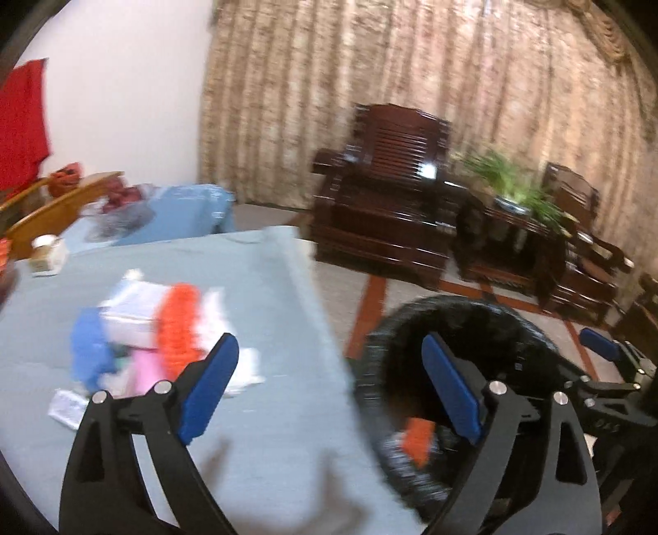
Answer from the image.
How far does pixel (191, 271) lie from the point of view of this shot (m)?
About 0.401 meters

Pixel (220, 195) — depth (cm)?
About 95.1 centimeters

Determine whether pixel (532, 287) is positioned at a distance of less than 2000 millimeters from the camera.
Yep

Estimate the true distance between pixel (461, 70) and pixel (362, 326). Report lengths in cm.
About 200.4 centimeters

